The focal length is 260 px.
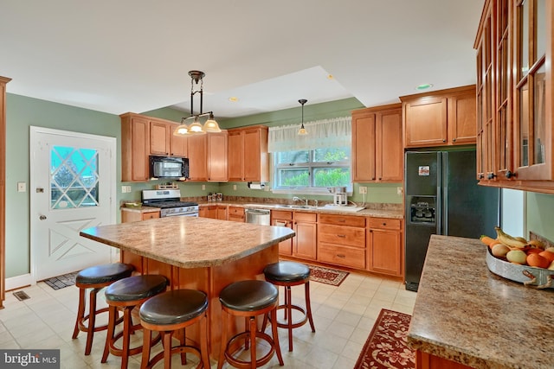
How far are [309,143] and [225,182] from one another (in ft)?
7.21

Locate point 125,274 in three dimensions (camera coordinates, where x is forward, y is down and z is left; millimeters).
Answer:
(2080, 734, 1231)

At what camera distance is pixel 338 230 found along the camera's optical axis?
3.63 meters

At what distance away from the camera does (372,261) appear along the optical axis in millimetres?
3406

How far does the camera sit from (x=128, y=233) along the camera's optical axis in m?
2.13

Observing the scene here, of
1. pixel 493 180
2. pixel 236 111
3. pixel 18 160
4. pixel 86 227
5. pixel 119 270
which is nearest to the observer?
pixel 493 180

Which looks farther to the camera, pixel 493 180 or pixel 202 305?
pixel 202 305

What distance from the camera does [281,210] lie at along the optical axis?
4.13m

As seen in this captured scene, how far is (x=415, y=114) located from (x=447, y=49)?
3.87 feet

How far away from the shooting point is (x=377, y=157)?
12.0 ft

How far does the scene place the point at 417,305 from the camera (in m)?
0.99

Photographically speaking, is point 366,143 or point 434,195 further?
point 366,143

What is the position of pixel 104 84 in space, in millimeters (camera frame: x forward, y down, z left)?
(2852, -1122, 1929)

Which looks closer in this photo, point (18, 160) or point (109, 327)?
point (109, 327)

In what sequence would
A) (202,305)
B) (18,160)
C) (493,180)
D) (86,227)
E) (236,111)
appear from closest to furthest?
(493,180) < (202,305) < (18,160) < (86,227) < (236,111)

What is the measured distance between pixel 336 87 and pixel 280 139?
4.87ft

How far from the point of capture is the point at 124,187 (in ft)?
13.8

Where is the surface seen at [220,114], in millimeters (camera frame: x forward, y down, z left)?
(5199, -1428, 1155)

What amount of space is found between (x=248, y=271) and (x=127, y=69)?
2259 millimetres

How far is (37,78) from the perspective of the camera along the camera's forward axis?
106 inches

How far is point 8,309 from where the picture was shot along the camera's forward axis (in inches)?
103

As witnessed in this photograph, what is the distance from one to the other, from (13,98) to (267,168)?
145 inches

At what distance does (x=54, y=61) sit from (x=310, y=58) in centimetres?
232
